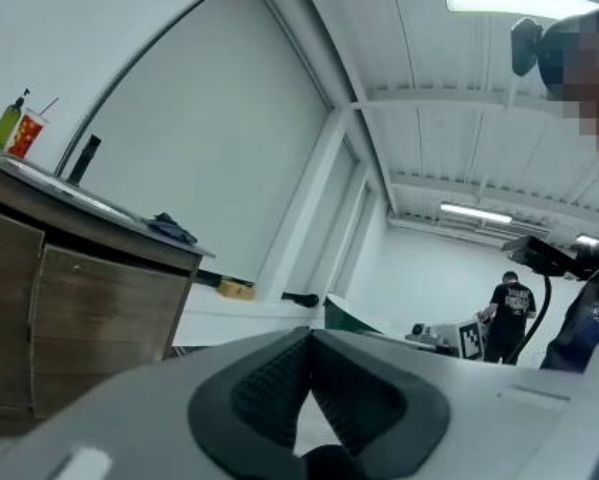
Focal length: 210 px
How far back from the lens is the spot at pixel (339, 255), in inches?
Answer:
109.1in
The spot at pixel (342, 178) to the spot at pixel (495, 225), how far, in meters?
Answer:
3.423m
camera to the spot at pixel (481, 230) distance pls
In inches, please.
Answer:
139.8in
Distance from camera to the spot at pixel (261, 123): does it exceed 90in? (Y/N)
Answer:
N
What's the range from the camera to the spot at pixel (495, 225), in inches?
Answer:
132.0in
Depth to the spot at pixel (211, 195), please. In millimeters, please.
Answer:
1330mm
